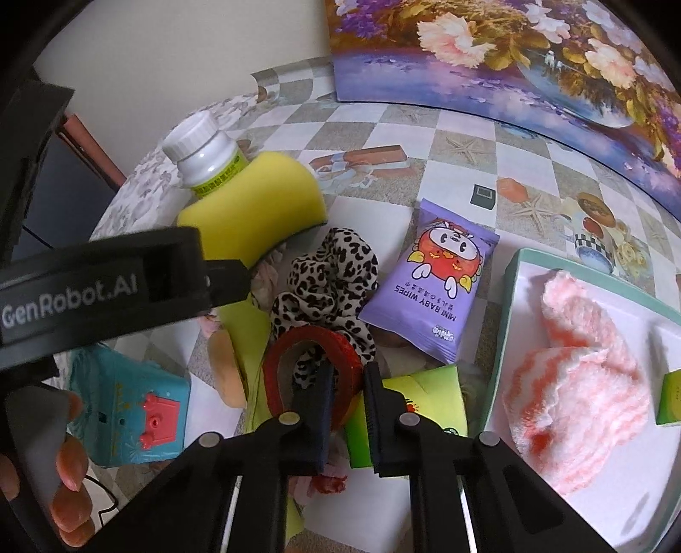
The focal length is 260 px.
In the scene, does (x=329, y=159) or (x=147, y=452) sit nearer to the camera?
(x=147, y=452)

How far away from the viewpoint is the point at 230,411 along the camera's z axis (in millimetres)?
163

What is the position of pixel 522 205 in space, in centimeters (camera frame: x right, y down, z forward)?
(14.9, -7.9, 17.2)

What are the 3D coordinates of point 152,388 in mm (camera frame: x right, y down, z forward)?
(-129, 60, 133)

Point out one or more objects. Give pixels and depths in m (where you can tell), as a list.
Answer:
- tray (511, 272): 0.135 m
- pink cloth (583, 370)

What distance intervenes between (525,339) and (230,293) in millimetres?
167

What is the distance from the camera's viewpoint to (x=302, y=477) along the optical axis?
0.112 meters

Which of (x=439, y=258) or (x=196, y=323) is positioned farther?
(x=196, y=323)

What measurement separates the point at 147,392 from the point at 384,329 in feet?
0.528

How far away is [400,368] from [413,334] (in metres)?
0.023

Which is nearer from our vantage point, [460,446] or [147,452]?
[460,446]

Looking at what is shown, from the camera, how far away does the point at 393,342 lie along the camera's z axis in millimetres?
159

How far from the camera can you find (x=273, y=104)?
12.95 inches

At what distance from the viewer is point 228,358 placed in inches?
5.20

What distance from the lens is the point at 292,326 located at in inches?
5.78

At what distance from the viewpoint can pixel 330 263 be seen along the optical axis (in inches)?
5.85

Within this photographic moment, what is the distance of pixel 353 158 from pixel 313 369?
19.8cm

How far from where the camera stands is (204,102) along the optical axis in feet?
1.416
